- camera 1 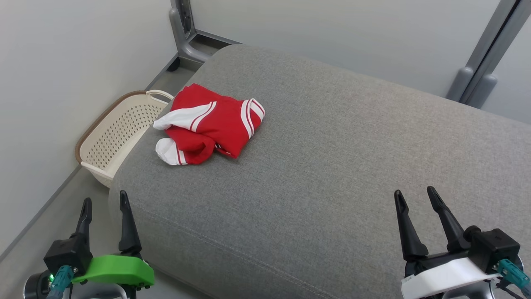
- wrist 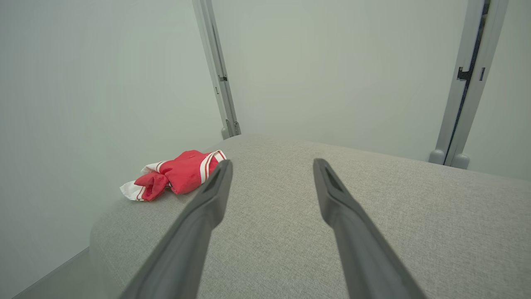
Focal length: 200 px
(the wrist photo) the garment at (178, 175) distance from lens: 42 centimetres
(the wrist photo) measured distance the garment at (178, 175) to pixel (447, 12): 80 centimetres
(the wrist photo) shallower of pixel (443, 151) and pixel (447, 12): pixel (447, 12)
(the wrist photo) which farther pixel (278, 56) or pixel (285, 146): pixel (278, 56)
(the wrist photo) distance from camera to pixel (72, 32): 59 centimetres
